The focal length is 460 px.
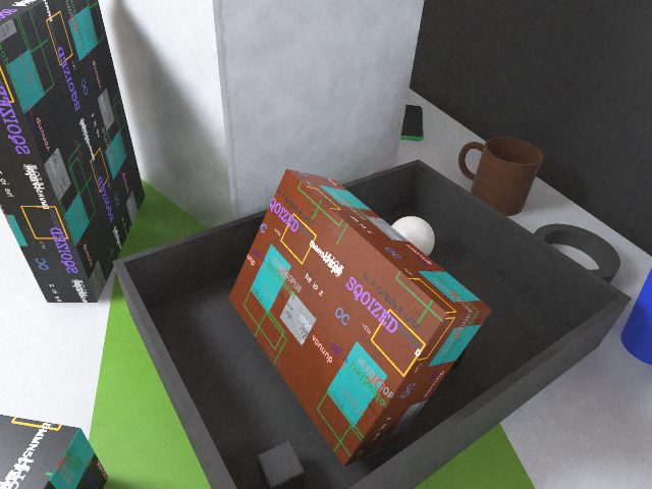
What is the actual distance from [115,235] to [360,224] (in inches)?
12.91

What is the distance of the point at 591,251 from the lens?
607mm

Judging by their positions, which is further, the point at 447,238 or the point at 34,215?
the point at 447,238

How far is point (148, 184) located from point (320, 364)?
1.437 ft

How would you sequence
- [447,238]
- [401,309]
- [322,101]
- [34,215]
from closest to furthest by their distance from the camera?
[401,309] → [34,215] → [322,101] → [447,238]

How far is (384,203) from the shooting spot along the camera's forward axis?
62.8 centimetres

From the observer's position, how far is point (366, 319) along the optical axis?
0.34m

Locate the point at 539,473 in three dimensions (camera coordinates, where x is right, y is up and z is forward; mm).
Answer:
(179, -192, 389)

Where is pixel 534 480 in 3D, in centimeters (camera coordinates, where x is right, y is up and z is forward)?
(17.3, -19.5, 38.4)

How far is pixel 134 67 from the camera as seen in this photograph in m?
0.55

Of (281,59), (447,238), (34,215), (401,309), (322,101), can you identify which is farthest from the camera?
(447,238)

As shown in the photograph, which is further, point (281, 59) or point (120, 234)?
point (120, 234)

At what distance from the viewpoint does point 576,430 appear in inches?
16.54

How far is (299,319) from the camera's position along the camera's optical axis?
0.40 m

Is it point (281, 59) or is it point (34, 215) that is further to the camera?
point (281, 59)

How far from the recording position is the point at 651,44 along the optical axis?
0.57m

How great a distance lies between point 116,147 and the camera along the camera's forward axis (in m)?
0.55

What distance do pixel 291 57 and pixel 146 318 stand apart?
303mm

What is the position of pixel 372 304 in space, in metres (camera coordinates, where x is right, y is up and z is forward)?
(0.034, -0.044, 0.341)

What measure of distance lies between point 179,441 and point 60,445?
105mm

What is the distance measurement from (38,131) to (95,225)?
0.13 metres

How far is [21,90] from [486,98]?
733 millimetres

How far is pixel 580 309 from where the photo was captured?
48.7 cm
